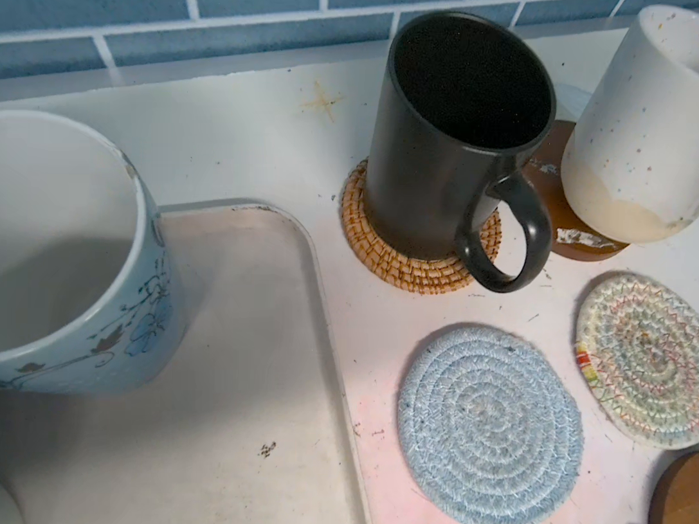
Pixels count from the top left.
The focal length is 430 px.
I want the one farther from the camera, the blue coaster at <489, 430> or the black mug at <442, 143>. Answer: blue coaster
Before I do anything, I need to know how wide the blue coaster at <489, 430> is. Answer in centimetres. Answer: 10.5
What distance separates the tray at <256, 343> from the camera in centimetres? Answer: 23.9
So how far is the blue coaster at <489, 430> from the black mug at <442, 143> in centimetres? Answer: 14.7
